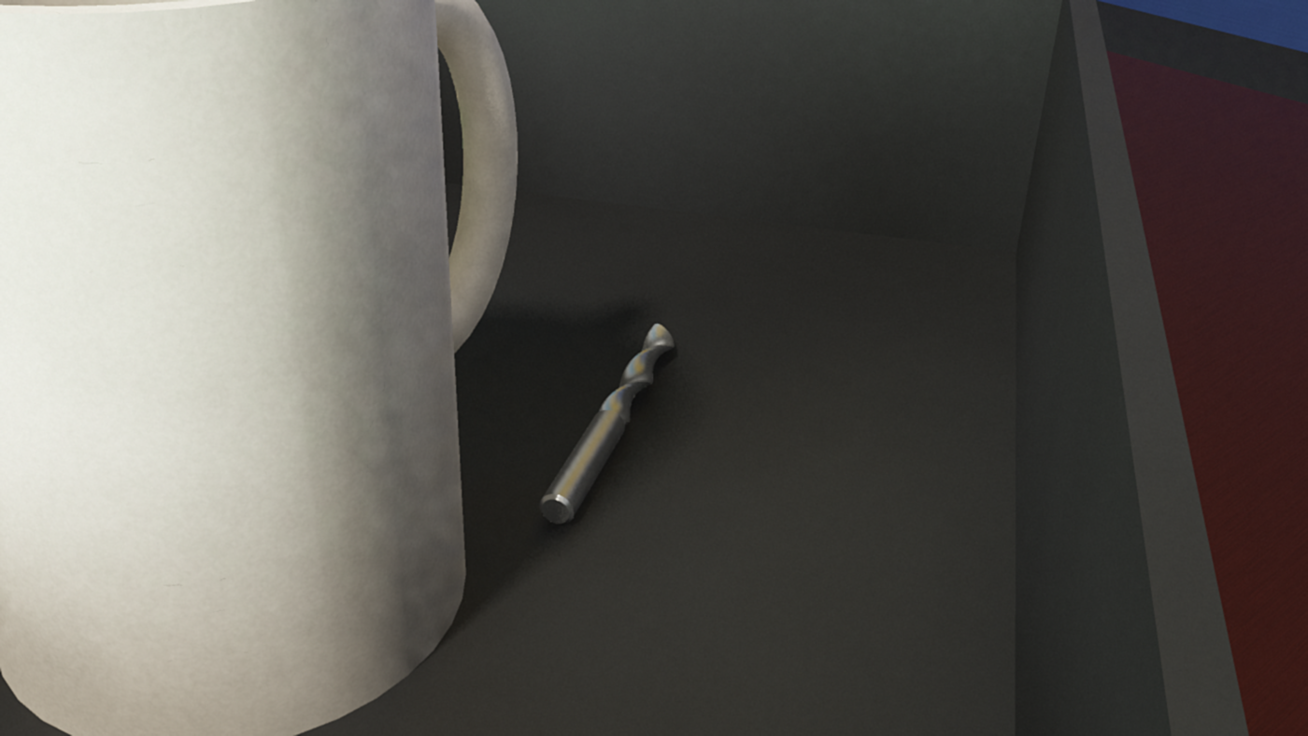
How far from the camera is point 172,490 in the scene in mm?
167

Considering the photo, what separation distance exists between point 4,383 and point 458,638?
0.268ft

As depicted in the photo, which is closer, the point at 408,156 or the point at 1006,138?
the point at 408,156

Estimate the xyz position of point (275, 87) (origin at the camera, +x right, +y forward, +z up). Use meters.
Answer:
(-0.043, 0.149, 0.032)

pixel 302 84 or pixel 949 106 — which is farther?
pixel 949 106

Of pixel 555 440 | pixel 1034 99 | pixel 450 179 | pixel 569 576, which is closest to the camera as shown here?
pixel 569 576

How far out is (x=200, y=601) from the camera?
0.579ft

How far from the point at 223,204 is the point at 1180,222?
0.303 m

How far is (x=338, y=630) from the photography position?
189 millimetres

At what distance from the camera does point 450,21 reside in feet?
0.715

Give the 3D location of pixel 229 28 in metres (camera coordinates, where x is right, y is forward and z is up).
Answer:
(-0.046, 0.143, 0.037)

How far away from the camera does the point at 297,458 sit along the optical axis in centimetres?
17.2

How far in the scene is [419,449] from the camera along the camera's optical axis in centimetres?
19.1

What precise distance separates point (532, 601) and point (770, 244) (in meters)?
0.156

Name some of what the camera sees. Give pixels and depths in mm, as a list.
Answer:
- mug (235,351): 161 mm

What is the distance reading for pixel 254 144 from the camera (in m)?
0.151

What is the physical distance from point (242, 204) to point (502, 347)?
0.474 feet

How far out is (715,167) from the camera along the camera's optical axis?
358 millimetres
